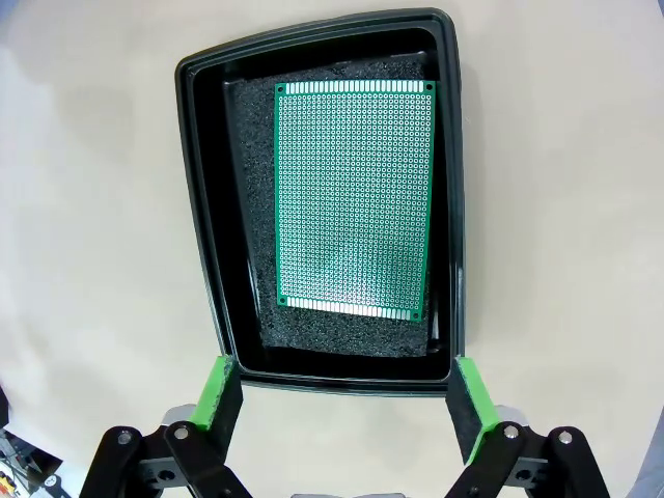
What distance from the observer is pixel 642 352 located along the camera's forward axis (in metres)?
0.177

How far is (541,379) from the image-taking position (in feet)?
0.656

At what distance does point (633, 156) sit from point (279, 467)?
0.337 meters

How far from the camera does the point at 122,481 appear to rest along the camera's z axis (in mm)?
75

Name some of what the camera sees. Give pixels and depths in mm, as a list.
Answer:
- PCB [355, 198]: 186 mm

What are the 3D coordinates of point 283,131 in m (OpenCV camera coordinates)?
(-0.026, -0.066, 0.184)

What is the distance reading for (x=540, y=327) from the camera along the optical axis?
192 mm

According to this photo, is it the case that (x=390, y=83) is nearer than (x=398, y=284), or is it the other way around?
(x=390, y=83)

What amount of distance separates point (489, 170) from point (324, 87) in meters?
0.093

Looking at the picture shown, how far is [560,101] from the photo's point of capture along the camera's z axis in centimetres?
15.5

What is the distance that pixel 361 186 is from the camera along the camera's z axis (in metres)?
0.183

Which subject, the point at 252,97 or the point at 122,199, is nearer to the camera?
the point at 252,97

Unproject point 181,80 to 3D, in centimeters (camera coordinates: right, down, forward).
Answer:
(-7.9, -9.2, 16.7)

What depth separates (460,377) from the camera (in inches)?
4.91

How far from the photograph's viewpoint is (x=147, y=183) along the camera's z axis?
0.230 metres

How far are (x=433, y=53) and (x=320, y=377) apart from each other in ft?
0.592

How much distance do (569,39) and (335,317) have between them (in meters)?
0.202
